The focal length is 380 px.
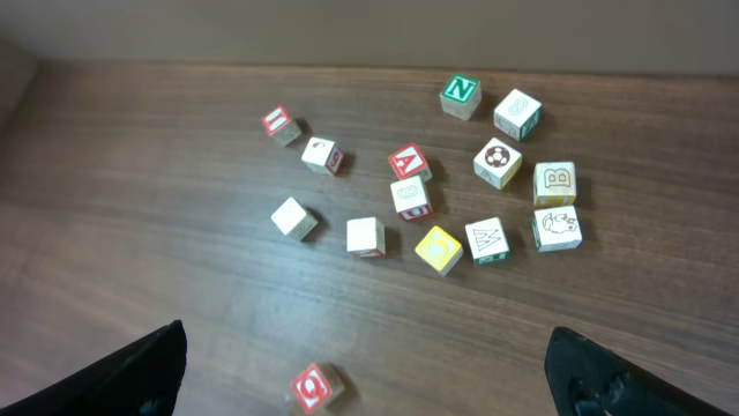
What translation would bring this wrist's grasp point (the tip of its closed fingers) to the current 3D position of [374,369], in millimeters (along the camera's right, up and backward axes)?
(8, -111, -242)

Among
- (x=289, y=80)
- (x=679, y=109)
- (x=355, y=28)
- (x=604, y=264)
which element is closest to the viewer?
(x=604, y=264)

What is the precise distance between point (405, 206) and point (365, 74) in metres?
0.195

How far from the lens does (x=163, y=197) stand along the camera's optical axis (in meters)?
0.494

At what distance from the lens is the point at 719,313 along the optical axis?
10.74 inches

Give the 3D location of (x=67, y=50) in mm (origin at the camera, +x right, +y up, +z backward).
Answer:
(-524, 275, -651)

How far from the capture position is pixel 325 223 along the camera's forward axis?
40.2 centimetres

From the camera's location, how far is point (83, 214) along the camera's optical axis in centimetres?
53.6

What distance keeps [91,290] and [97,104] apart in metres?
0.322

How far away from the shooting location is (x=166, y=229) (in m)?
0.474

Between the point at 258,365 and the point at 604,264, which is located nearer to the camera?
the point at 604,264

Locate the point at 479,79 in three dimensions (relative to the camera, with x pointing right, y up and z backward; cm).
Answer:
(12.2, 13.7, -40.0)

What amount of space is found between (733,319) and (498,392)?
17.6cm

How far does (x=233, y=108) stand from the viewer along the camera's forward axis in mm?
507

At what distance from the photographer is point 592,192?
0.327 m

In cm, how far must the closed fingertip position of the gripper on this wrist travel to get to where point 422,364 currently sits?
25.8

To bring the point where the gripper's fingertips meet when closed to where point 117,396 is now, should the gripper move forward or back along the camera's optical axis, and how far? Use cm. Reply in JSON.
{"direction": "back", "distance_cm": 2.5}

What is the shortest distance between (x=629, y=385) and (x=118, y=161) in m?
0.644

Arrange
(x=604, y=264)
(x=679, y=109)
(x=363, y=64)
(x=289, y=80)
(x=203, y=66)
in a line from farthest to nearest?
(x=203, y=66)
(x=289, y=80)
(x=363, y=64)
(x=679, y=109)
(x=604, y=264)

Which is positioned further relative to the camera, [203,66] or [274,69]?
[203,66]

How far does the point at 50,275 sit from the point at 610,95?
720 millimetres

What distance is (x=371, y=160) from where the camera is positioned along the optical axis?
410 mm

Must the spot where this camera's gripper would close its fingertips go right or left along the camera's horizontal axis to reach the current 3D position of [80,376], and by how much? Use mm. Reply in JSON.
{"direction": "left", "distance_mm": 51}

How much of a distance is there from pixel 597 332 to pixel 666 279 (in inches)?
2.66

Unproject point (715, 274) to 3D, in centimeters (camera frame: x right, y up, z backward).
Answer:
(26.5, -5.1, -28.1)

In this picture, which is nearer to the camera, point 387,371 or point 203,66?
point 387,371

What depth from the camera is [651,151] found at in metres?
0.323
